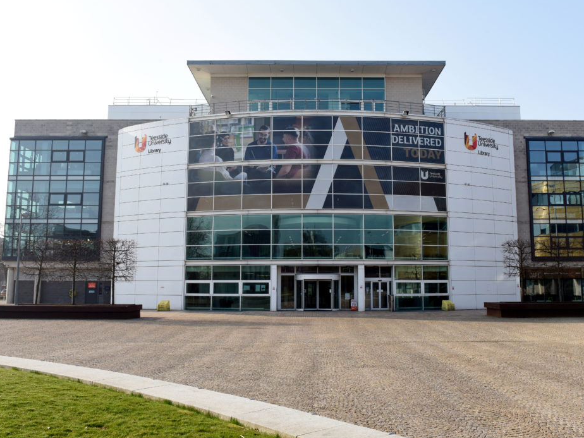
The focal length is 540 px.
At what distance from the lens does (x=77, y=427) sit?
24.0 feet

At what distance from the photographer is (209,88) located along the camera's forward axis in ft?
163

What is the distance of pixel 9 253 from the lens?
49598mm

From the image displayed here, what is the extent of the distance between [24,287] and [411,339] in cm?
4263

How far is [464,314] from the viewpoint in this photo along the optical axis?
35.5 meters

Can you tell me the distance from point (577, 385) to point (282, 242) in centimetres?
2966

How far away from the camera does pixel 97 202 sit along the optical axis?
162 ft

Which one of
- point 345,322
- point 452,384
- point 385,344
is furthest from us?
point 345,322

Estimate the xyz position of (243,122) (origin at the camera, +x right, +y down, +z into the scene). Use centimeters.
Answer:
(-369, -741, 4172)

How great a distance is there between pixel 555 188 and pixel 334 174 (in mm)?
23120

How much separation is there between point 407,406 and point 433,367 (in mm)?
4592

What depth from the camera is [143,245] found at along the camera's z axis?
43407 mm

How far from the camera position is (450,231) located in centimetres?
4165

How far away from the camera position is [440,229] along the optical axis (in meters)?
41.5

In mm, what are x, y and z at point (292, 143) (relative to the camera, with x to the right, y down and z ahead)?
(81, -5619, 40576)

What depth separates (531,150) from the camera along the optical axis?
49.7 meters

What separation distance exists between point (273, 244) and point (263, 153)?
273 inches

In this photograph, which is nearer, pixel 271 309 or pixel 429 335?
pixel 429 335

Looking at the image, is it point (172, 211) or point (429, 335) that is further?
point (172, 211)

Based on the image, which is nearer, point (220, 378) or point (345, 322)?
point (220, 378)

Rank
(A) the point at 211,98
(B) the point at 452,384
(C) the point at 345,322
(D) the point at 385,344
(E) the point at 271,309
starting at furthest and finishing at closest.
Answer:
(A) the point at 211,98 → (E) the point at 271,309 → (C) the point at 345,322 → (D) the point at 385,344 → (B) the point at 452,384

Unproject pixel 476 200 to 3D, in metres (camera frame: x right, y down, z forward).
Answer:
(14.73, -1.52, 42.98)

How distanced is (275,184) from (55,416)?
109 feet
